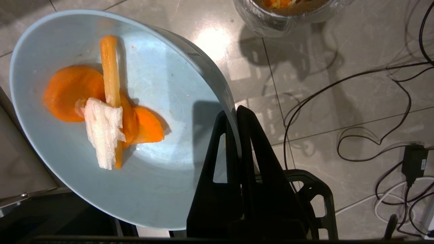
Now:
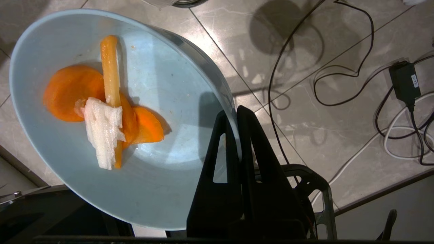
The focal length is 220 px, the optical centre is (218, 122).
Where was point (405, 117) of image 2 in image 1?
[401, 189]
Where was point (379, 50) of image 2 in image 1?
[405, 129]
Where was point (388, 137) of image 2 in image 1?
[382, 200]
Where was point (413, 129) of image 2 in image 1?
[402, 200]
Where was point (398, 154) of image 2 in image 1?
[382, 216]
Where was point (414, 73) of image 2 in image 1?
[425, 158]
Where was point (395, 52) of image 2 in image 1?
[417, 135]
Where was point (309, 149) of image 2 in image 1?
hidden
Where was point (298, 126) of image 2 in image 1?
[310, 168]
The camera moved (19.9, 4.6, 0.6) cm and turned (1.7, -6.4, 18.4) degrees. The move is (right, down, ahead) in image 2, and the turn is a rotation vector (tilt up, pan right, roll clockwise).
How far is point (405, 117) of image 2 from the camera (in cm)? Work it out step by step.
Match in image 1: (401, 189)
Lens distortion: small
Without the rotation = (401, 189) rotated by (-1.7, 6.4, -18.4) degrees = (463, 131)
Disparity in x = 463 - 405 = 58 px
Pixels from centre = 463 - 218 = 245 px
Depth = (focal length * move right - pixels from centre * move ahead) / disparity = (220 * 19.9 - 245 * 0.6) / 58 = (4378 - 147) / 58 = 4231 / 58 = 72.9 cm
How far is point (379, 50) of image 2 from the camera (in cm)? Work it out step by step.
Match in image 1: (405, 129)
Lens distortion: small
Without the rotation = (405, 129) rotated by (-1.7, 6.4, -18.4) degrees = (444, 67)
Disparity in x = 444 - 379 = 65 px
Pixels from centre = 444 - 218 = 226 px
Depth = (focal length * move right - pixels from centre * move ahead) / disparity = (220 * 19.9 - 226 * 0.6) / 65 = (4378 - 135.6) / 65 = 4242.4 / 65 = 65.3 cm
